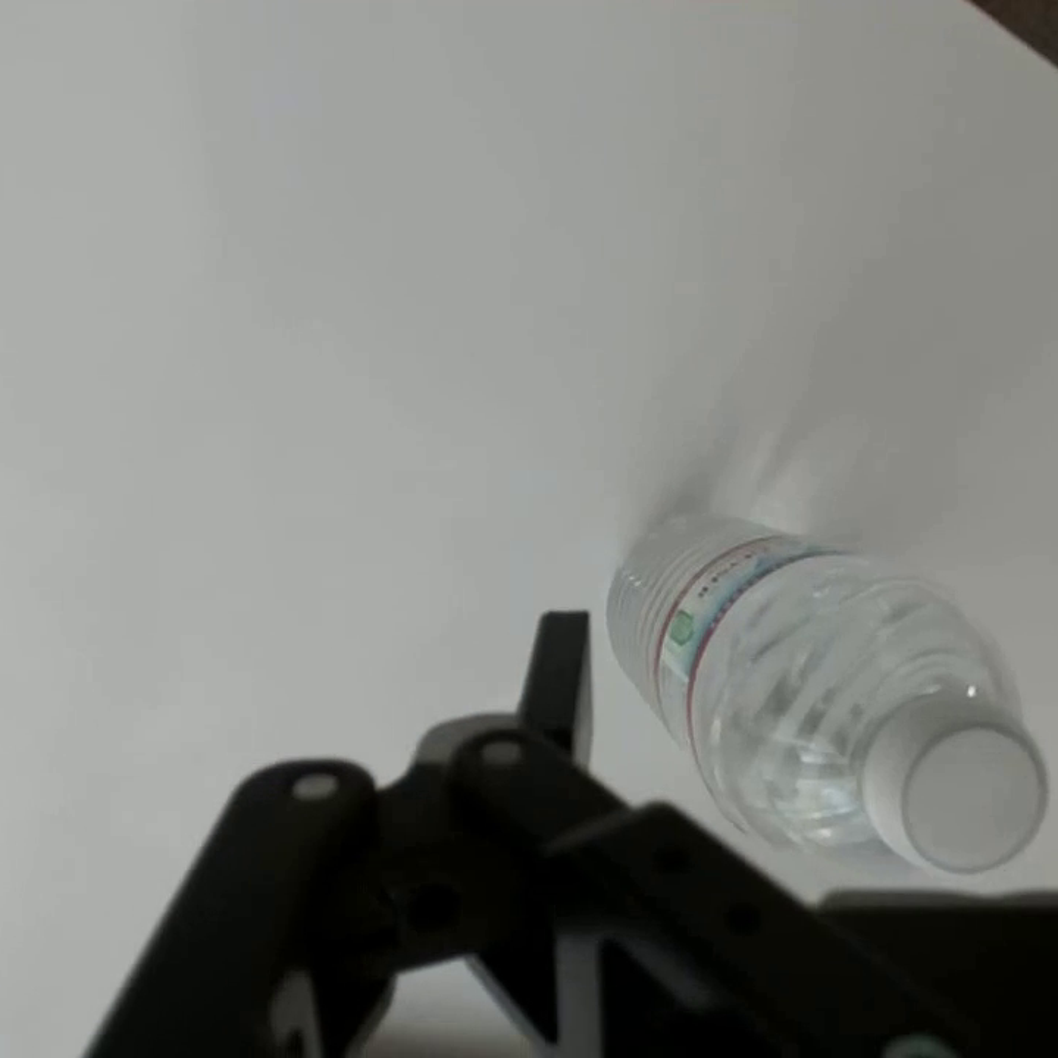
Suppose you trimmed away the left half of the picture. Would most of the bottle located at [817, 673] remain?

Yes

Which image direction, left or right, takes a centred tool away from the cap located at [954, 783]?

Left

